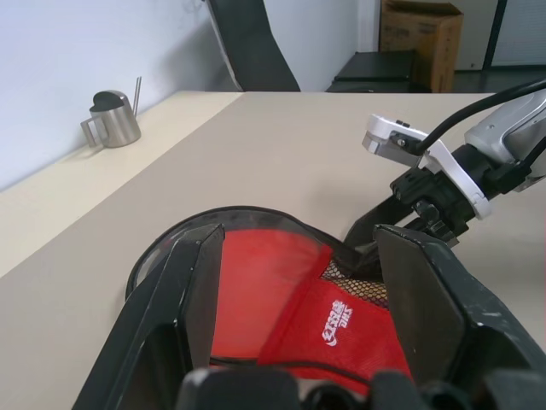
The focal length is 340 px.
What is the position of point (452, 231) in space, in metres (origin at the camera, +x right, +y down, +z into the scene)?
(0.126, 0.017, 0.231)

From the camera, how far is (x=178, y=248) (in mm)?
75

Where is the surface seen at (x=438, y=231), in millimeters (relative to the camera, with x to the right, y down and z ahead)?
(115, 17, 229)

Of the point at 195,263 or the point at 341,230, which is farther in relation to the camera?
the point at 341,230

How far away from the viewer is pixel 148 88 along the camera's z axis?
78.0cm

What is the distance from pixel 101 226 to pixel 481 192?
395 millimetres

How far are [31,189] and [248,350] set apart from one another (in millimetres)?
482

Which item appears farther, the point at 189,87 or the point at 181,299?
the point at 189,87

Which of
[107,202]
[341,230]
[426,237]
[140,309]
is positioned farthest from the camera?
[107,202]

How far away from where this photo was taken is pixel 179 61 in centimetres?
84.2

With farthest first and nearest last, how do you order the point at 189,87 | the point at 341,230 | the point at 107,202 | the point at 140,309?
the point at 189,87
the point at 107,202
the point at 341,230
the point at 140,309

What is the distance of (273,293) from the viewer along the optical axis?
0.906ft

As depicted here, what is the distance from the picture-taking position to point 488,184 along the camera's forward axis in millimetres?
238

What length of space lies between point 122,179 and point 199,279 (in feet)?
1.613

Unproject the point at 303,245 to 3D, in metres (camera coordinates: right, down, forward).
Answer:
(0.030, 0.035, 0.308)

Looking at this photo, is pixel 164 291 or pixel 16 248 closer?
pixel 164 291

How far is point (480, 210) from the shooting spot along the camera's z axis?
0.223 meters

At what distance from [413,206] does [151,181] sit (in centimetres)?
37.6

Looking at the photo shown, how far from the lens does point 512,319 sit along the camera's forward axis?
0.204 feet

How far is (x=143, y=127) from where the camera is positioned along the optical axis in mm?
679

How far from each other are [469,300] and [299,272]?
22.8 cm

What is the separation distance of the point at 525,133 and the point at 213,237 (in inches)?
9.60

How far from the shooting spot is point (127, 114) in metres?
0.618
